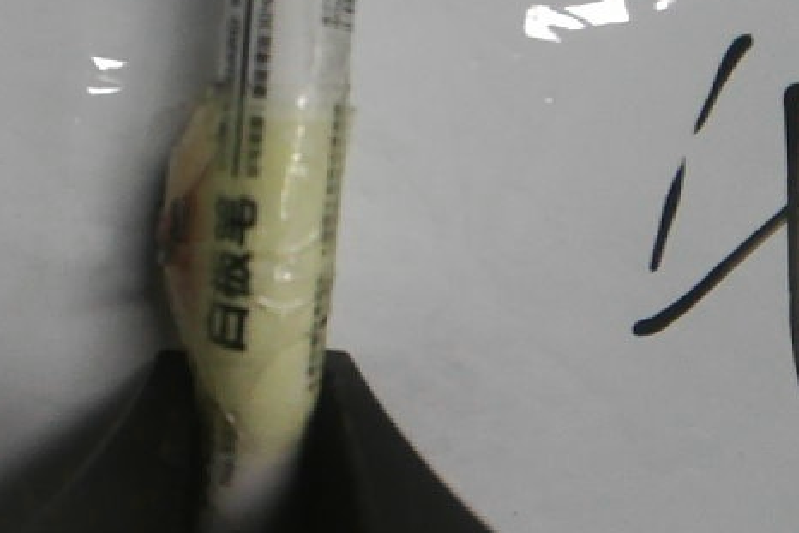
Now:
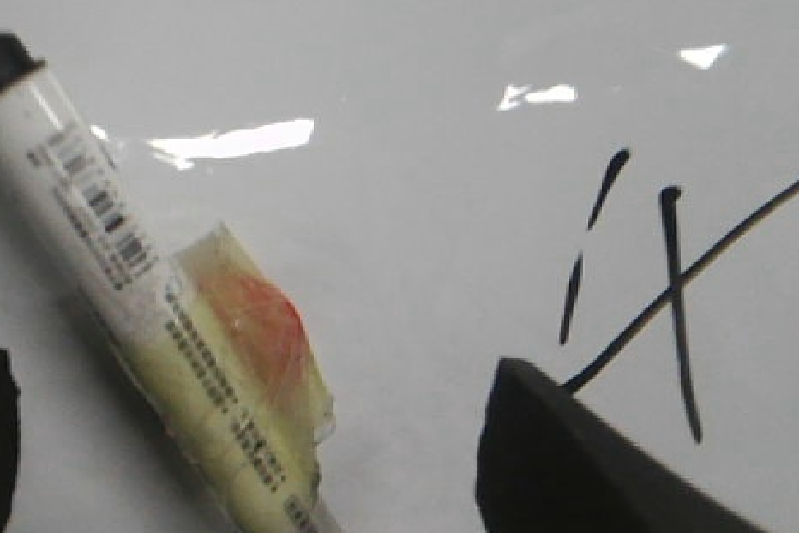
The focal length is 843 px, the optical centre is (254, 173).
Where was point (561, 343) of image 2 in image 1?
[652, 269]
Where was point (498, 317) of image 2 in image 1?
[576, 236]
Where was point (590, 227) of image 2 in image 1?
[697, 129]
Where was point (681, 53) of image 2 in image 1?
out of view
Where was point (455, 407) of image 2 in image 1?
[517, 341]
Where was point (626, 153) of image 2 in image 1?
[748, 40]
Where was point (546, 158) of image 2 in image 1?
[650, 40]
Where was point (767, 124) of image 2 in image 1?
out of view
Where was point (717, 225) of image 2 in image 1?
out of view
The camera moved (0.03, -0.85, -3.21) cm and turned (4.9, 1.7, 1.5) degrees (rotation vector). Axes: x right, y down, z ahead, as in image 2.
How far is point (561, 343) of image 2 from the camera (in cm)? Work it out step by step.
In image 1: (652, 269)
Lens distortion: small
Without the rotation = (652, 269) rotated by (-4.9, -1.7, -1.5) degrees = (630, 331)
Disparity in x = 630 − 561 = 69 px
Pixels from centre = 630 − 254 = 376 px
Depth = (focal length × move right − pixels from centre × move ahead) / disparity = (843 × 0.03 − 376 × (-3.21)) / 69 = (25.29 − (-1206.96)) / 69 = 1232.25 / 69 = 17.9 cm
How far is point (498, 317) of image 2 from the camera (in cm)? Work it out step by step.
In image 1: (576, 236)
Lens distortion: small
Without the rotation = (576, 236) rotated by (-4.9, -1.7, -1.5) degrees = (553, 300)
Disparity in x = 553 − 498 = 55 px
Pixels from centre = 553 − 254 = 299 px
Depth = (focal length × move right − pixels from centre × move ahead) / disparity = (843 × 0.03 − 299 × (-3.21)) / 55 = (25.29 − (-959.79)) / 55 = 985.08 / 55 = 17.9 cm
